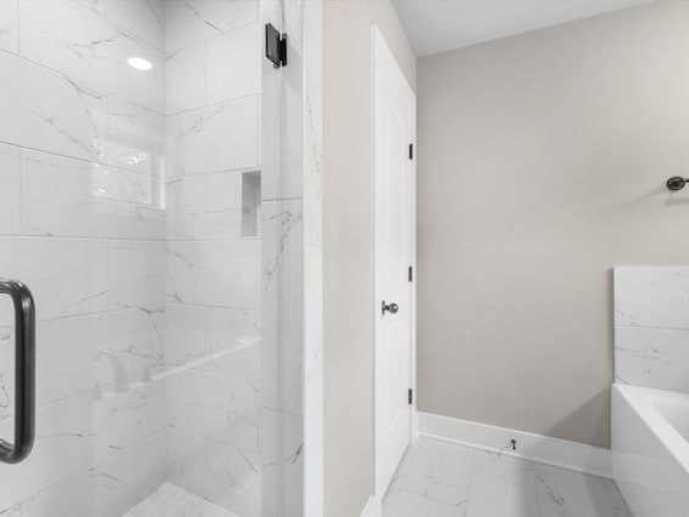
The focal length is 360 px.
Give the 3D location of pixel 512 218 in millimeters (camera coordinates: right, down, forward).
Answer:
(1003, -240, 2214)

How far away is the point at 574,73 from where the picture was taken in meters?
2.07

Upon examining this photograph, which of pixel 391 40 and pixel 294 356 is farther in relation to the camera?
pixel 391 40

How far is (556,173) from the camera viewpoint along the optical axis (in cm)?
212

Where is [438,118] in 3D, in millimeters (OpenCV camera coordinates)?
(603, -904, 2360)

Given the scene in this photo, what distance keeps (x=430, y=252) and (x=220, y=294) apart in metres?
1.72

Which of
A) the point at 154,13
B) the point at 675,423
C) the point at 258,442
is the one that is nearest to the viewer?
the point at 154,13

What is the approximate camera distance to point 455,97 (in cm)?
232

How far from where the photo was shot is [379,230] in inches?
66.4

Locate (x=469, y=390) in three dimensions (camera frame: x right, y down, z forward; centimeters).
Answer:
(78, 83, 232)

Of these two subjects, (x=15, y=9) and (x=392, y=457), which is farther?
(x=392, y=457)

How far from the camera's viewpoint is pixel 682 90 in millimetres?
1895

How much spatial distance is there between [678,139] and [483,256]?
3.54 feet

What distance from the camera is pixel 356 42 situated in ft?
4.57

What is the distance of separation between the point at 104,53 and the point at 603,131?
90.8 inches

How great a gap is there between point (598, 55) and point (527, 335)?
5.24 ft

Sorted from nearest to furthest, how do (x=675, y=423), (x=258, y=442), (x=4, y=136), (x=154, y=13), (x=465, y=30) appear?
(x=4, y=136) < (x=154, y=13) < (x=258, y=442) < (x=675, y=423) < (x=465, y=30)

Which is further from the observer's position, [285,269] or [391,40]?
[391,40]

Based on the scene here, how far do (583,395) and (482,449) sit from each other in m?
0.65

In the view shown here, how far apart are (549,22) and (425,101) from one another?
2.45 ft

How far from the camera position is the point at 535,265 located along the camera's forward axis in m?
2.17

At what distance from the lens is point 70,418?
73cm

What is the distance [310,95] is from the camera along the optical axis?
1.05 m
